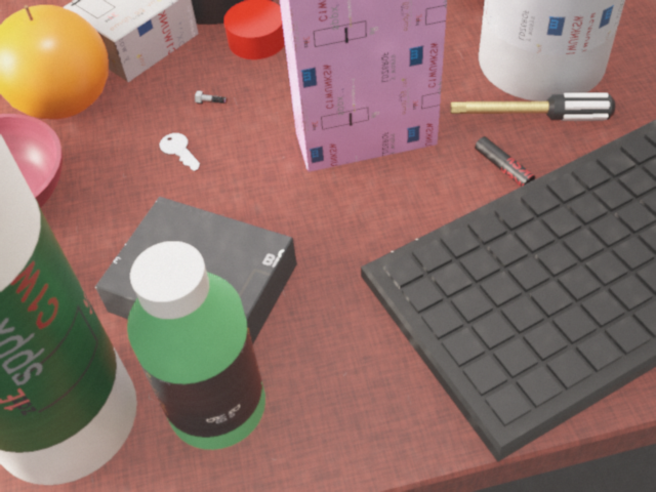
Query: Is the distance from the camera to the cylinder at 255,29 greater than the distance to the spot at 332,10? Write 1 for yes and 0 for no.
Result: 1
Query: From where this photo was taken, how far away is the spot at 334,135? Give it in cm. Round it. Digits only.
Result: 50
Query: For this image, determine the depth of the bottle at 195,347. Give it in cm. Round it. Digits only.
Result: 34
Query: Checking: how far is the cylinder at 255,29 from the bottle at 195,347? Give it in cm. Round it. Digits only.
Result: 31
